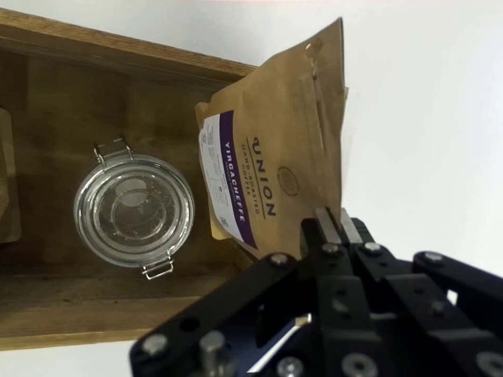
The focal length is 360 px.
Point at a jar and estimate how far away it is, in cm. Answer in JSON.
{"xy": [133, 199], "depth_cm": 29.1}
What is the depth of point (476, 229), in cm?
59.7
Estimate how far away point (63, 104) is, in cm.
34.8
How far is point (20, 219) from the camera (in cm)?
35.1
